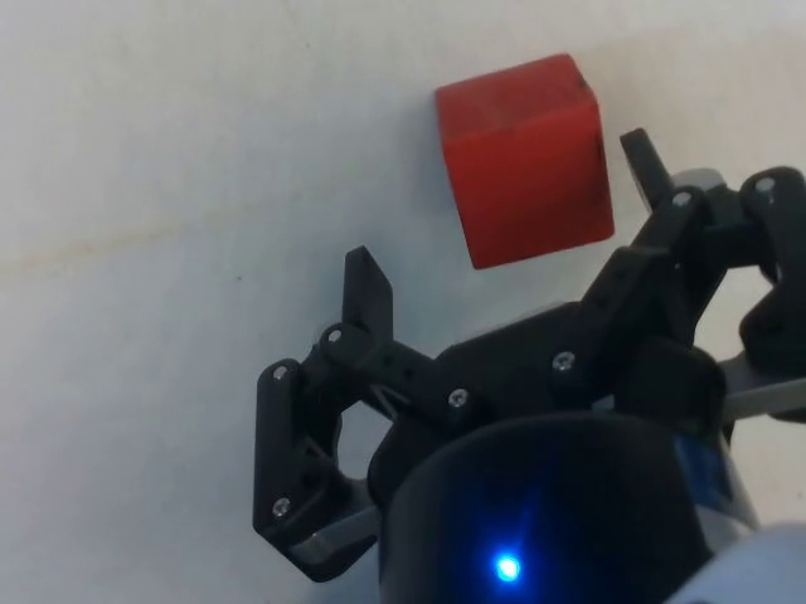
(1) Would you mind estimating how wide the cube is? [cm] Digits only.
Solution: 4.8
